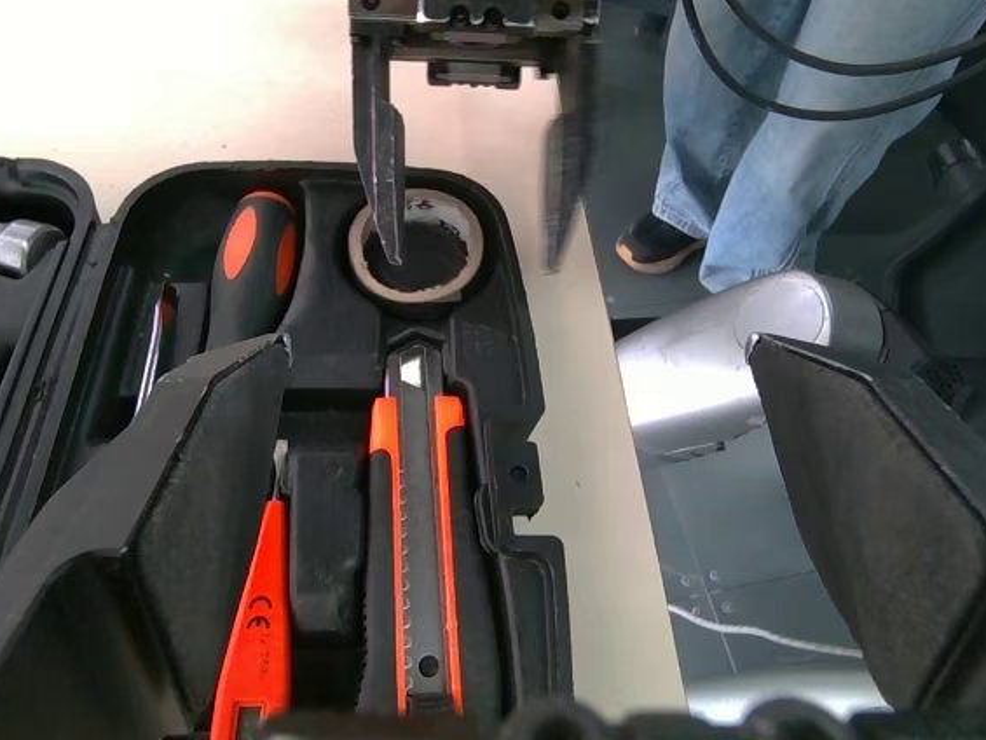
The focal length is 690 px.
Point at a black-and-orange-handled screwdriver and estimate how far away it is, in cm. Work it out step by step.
Pixel: (259, 255)
Endpoints: (216, 266), (293, 279)
Span in pixels = sqrt((293 - 216)^2 + (279 - 266)^2) = 78 px
True span ≈ 2.6 cm
Distance = focal length * true span / span in pixels = 690 * 2.6 / 78 = 23.0 cm
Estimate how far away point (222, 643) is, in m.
0.076
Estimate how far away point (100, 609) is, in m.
0.059
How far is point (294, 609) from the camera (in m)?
0.178
